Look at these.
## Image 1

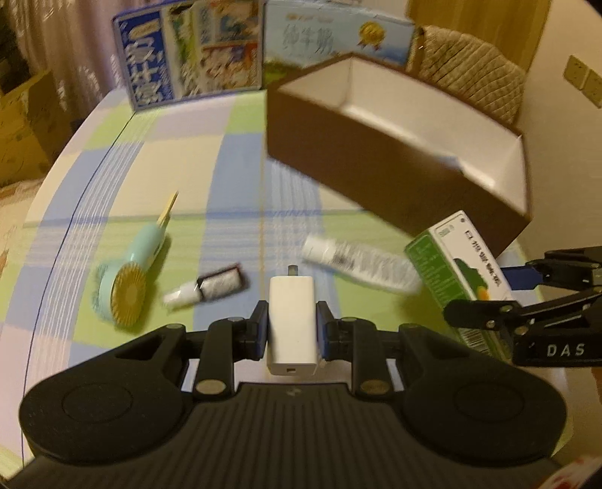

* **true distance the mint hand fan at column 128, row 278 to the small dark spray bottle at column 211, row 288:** 0.081 m
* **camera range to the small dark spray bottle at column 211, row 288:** 0.257 m
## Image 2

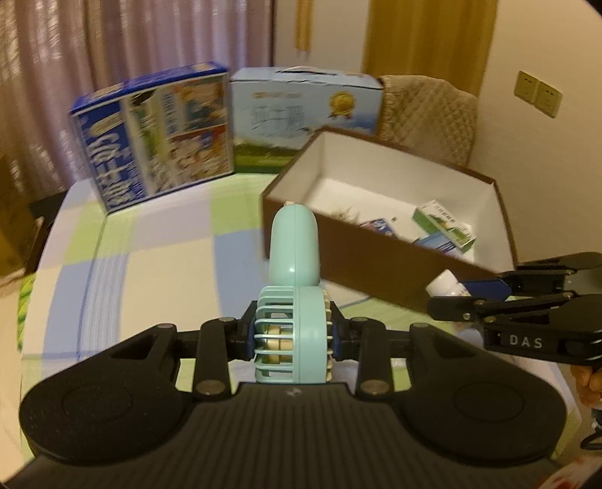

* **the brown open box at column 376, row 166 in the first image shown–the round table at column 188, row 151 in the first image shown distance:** 0.287 m
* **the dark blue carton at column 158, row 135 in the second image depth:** 0.419 m
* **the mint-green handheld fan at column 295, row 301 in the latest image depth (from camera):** 0.118 m
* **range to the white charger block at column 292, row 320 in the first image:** 0.136 m
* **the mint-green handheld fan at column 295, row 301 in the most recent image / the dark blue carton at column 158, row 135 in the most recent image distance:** 0.432 m
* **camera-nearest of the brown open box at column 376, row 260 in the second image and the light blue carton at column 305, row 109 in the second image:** the brown open box
